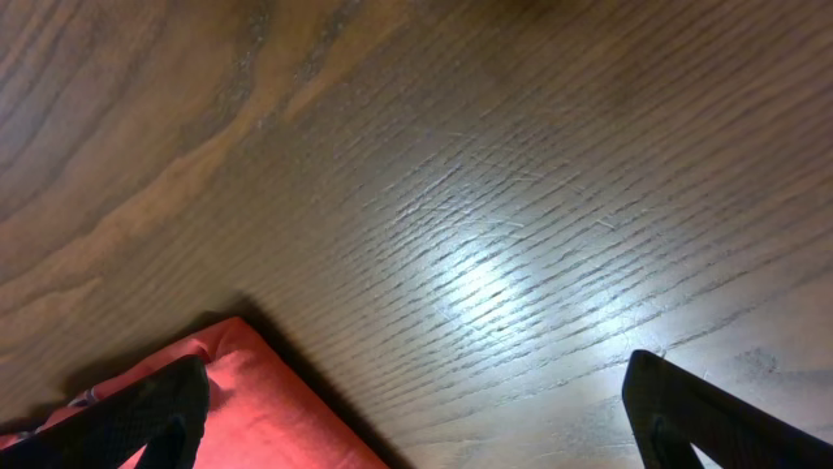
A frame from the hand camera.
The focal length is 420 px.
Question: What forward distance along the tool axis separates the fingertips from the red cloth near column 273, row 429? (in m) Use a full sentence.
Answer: Measured along the approach axis, the fingertips are short of the red cloth near column 273, row 429 by 0.07 metres.

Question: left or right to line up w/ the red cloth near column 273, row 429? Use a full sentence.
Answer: For alignment with the red cloth near column 273, row 429, the direction of travel is left.

